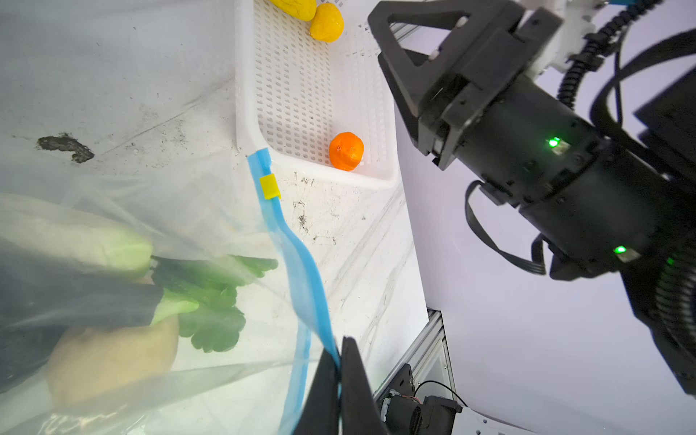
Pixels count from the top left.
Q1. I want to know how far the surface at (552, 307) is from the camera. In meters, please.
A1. 0.542 m

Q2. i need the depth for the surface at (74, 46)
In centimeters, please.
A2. 21.7 cm

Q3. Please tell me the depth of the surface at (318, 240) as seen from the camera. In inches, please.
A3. 15.8 in

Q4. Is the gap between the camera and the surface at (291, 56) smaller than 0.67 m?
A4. yes

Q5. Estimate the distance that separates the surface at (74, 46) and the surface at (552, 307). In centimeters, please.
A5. 84.6 cm

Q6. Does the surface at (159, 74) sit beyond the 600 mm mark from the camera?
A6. no

